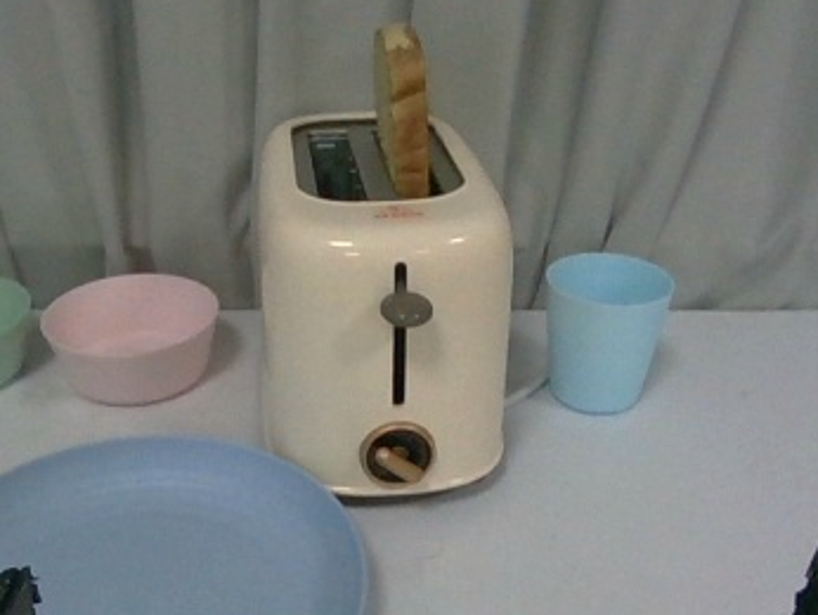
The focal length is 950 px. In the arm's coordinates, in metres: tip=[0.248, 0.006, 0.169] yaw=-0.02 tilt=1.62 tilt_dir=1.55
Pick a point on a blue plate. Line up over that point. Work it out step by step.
Blue plate: at (140, 601)
Going straight down, the gripper lands: below the picture
Gap right in the picture ≈ -0.094 m
Gap up in the picture ≈ 0.270 m
Picture right, in the arm's axes = (cos(yaw), sin(yaw)) = (cos(-0.02), sin(-0.02)) = (1.000, -0.020)
Picture up, in the arm's axes = (-sin(yaw), cos(yaw)) = (0.020, 1.000)
Move = gap right · picture right + gap up · picture up = -0.094 · (1.000, -0.020) + 0.270 · (0.020, 1.000) = (-0.089, 0.272) m
New position = tip + move = (0.248, 0.006) + (-0.089, 0.272) = (0.159, 0.278) m
Distance to move = √((-0.089)² + 0.272²) = 0.286 m
Lined up before the move (within 0.02 m)? 0.286 ≥ 0.02, so no
